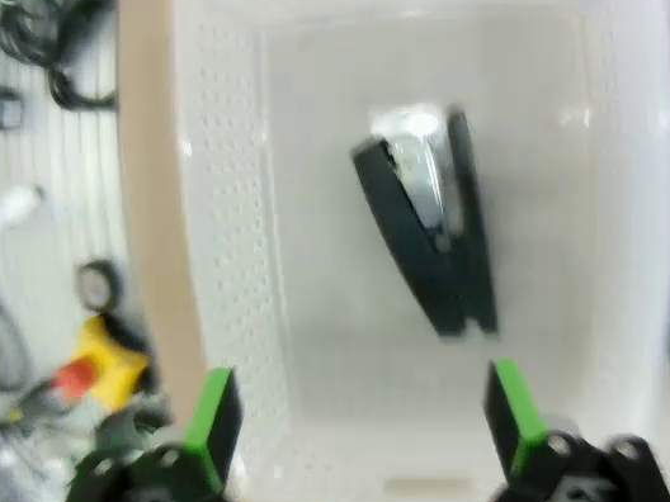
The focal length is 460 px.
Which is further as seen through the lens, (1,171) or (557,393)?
(1,171)

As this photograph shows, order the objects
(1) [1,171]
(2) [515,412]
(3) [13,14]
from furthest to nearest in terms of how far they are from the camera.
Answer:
(1) [1,171]
(3) [13,14]
(2) [515,412]

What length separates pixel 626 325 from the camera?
0.19m

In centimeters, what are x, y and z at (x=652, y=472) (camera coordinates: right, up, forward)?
(6.9, -4.9, 7.6)

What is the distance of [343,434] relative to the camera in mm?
284

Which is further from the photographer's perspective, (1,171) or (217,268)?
(1,171)

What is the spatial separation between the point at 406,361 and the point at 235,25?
22.2 cm

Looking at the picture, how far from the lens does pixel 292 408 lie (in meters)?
0.30

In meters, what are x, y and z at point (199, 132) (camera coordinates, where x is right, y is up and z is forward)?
(-0.066, 0.057, 0.212)

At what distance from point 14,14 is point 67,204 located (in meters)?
0.25

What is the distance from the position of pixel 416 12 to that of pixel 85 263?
0.43 metres

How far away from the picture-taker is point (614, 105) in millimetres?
189

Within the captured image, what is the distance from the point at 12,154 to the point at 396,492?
0.58 meters

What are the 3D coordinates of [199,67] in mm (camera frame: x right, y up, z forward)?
(-67, 89, 208)

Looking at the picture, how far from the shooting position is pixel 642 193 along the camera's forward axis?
0.17m

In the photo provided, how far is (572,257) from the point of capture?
240 millimetres

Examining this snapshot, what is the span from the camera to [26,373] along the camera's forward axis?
56.5 cm

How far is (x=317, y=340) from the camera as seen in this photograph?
11.38 inches

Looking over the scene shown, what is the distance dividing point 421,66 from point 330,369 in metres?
0.19

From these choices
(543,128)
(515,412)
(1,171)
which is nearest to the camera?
(515,412)

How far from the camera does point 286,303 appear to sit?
0.948 feet

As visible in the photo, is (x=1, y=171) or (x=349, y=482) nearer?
(x=349, y=482)

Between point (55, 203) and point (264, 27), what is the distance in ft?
1.28
